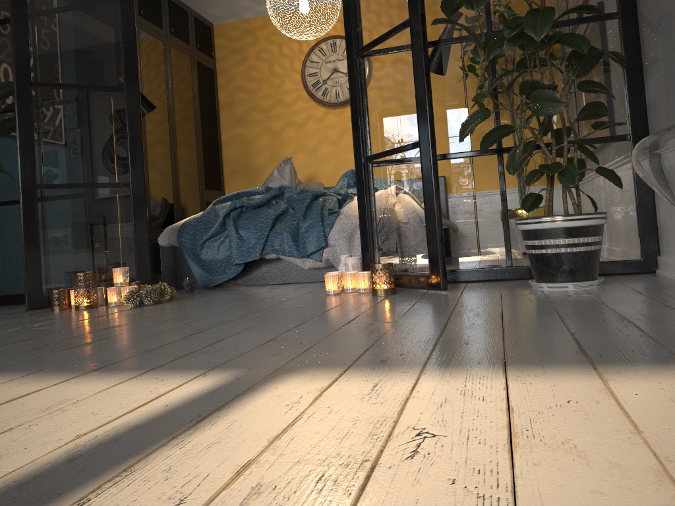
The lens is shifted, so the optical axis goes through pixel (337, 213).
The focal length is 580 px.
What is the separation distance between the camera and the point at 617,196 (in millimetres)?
2728

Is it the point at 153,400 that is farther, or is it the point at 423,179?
the point at 423,179

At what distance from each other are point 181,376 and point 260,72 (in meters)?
5.18

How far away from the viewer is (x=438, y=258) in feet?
8.22

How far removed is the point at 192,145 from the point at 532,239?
3.94 meters

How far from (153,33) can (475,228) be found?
11.6ft

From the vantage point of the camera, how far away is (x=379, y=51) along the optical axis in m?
2.85

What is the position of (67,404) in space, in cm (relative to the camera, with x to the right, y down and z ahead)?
(-51, 36, 110)

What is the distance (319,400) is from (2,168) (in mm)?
3052

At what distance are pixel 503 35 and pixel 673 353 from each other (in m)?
1.56

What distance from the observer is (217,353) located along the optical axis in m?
1.49

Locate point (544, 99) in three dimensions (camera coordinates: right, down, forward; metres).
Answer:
(0.78, -0.43, 2.19)

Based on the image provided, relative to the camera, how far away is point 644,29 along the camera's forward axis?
2.62 m

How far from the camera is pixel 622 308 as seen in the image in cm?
174

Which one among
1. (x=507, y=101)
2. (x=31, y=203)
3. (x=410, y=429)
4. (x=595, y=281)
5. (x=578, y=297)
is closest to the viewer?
(x=410, y=429)

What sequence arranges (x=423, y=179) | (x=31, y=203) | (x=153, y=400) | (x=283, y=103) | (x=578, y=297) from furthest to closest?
(x=283, y=103) > (x=31, y=203) > (x=423, y=179) > (x=578, y=297) > (x=153, y=400)

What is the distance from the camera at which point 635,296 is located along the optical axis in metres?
1.97

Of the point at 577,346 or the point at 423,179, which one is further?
the point at 423,179

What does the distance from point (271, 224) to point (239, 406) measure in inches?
105

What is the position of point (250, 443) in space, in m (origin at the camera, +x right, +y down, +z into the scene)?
(-0.12, 0.32, 0.80)

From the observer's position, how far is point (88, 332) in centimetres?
209

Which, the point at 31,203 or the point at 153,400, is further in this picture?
the point at 31,203

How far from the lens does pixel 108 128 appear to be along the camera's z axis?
3.31 m
